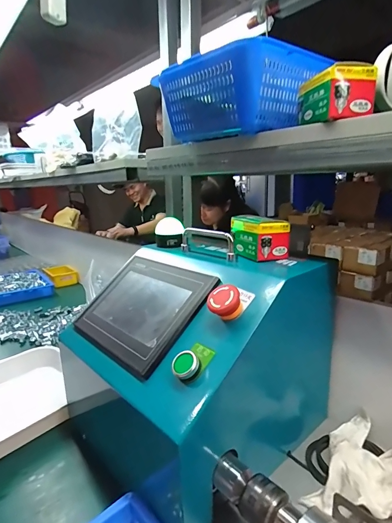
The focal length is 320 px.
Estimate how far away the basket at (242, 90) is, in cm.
46.1
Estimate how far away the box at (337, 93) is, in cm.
37.3
